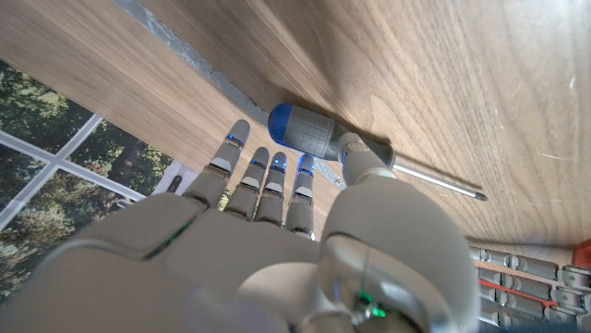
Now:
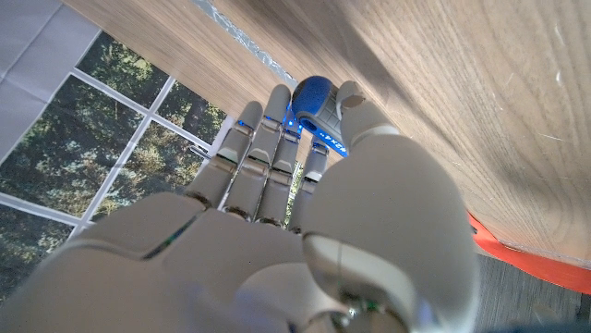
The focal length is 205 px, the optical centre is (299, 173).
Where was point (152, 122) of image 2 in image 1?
[59, 171]
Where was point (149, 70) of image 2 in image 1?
[62, 106]
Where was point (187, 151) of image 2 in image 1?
[113, 207]
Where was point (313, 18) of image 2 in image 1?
[284, 22]
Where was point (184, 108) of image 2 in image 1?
[112, 153]
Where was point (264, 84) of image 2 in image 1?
[220, 116]
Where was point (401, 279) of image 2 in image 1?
moved
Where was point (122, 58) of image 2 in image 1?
[19, 90]
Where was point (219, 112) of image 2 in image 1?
[162, 156]
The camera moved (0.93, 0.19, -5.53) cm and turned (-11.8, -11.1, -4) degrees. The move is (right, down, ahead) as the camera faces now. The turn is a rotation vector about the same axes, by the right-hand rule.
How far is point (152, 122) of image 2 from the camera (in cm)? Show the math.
Match in image 1: (59, 171)
Lens distortion: small
Without the rotation = (59, 171) rotated by (11.8, 11.1, 4) degrees = (133, 119)
Parallax in x = 133 − 152 = -19 px
Pixels from centre = 133 − 299 = -166 px
Depth = (focal length × move right − pixels from centre × move ahead) ÷ parallax = (205 × 0.93 − (-166) × (-5.53)) ÷ (-19) = (190.65 − 917.98) ÷ (-19) = -727.33 ÷ (-19) = 38.3 cm
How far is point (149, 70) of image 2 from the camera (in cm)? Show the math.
Match in image 1: (62, 106)
Lens distortion: small, but non-square pixels can throw off triangulation
Estimated depth ≈ 38.6 cm
